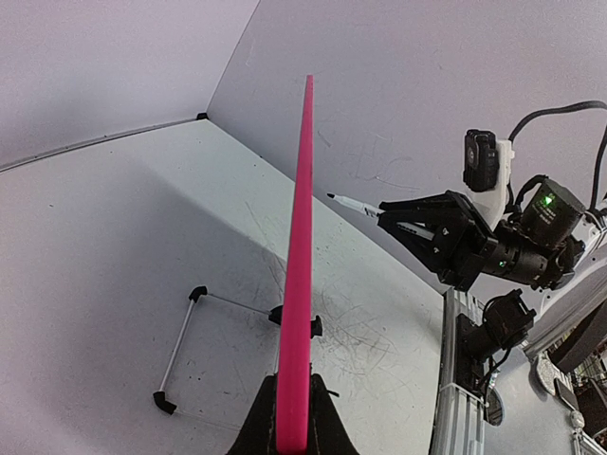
Which is farther away in this picture, pixel (183,70) or pixel (212,360)?
pixel (183,70)

Can you see whether pixel (532,24) or pixel (530,373) is farther from the camera?
pixel (530,373)

Please tell me whether pixel (224,231) or pixel (551,384) is farther from the camera.
pixel (551,384)

Say the depth of pixel (71,235). Use meters. Number only.
0.335

Between pixel (551,384) and pixel (530,373), what's the distance, in meters? Number only.
0.075

what is distance between pixel (183,70) and pixel (532,24)
Use meters. Number only.
0.716

How far are pixel (224,231) and pixel (71,235) from each other, in meters? Number only.
0.226

